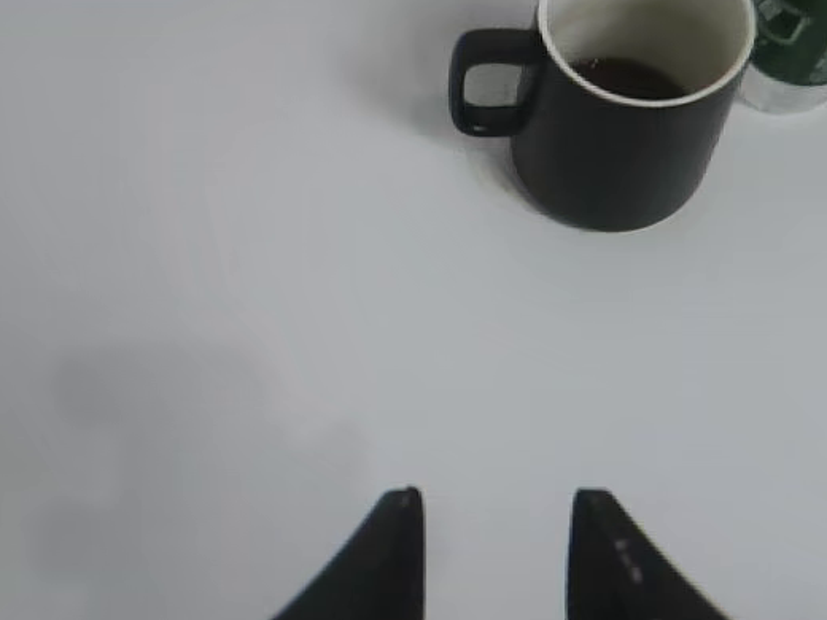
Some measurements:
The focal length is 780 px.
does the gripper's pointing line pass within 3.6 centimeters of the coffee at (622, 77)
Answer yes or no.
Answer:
No
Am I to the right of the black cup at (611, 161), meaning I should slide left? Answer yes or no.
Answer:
No
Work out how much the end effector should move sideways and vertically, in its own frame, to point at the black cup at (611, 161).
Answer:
Right by 4.8 centimeters and up by 3.0 centimeters
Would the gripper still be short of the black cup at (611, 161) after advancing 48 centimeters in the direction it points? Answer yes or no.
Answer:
No
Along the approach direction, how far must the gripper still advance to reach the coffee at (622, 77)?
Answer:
Around 27.0 centimeters
